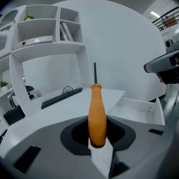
Is the open drawer at pixel (135, 110) farther from the camera than the screwdriver at pixel (97, 115)?
yes
What is the direct line distance between pixel (50, 63) and the open drawer at pixel (135, 110)? Report lengths in cm. Round it. Just the number.
126
I'd like to know the distance between pixel (70, 62) and the screwdriver at pixel (97, 115). Report lengths in cm. Round it. Just the number.
92
